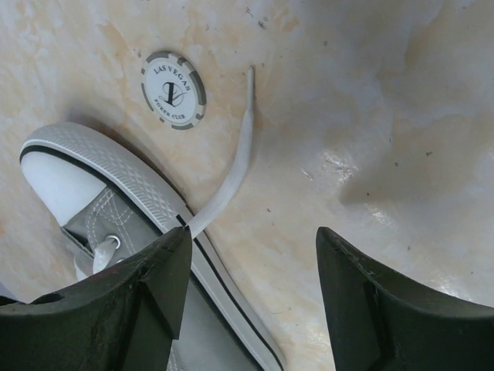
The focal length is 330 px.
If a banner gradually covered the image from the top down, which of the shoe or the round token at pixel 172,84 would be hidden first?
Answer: the round token
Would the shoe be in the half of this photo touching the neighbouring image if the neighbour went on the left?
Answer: yes
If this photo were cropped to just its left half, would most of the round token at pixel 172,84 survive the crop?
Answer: yes
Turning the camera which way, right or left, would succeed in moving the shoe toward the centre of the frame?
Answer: left
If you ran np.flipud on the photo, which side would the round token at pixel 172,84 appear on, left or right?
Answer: left
